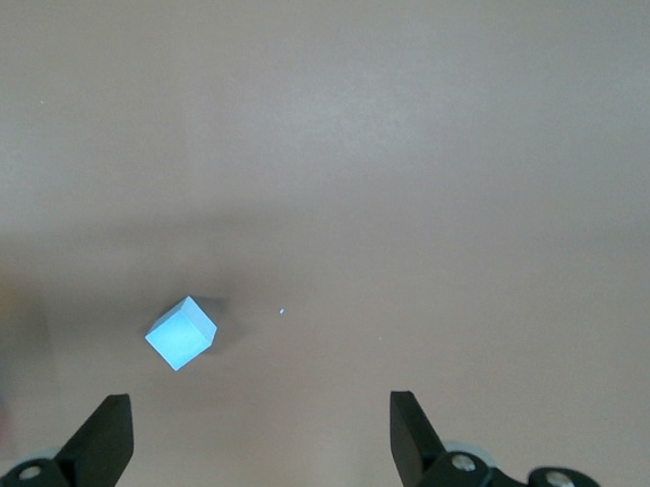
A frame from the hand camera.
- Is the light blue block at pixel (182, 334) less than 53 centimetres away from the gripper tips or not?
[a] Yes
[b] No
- a
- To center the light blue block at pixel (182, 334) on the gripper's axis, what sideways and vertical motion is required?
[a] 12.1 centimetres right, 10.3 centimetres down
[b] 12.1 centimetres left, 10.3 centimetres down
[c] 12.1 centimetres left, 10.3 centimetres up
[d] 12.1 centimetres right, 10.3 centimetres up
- b
